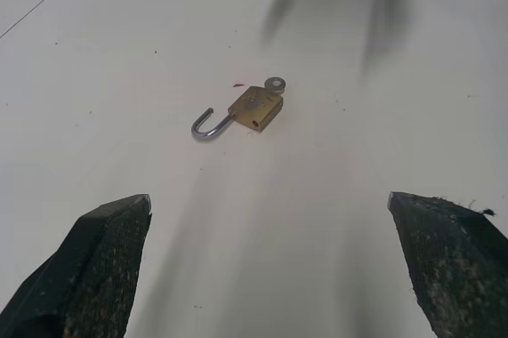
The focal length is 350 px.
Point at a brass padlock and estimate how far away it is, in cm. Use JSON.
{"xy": [254, 109], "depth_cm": 19.5}
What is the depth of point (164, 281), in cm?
15.3
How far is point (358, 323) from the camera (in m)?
0.13
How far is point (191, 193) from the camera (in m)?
0.18
